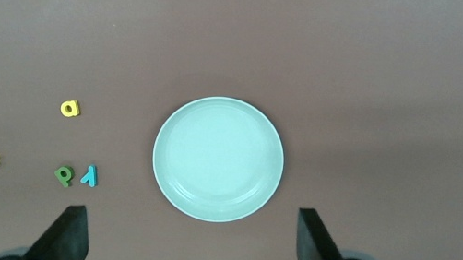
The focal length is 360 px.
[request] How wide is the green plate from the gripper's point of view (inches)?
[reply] 7.9 inches
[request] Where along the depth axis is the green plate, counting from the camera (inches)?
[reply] 22.1 inches
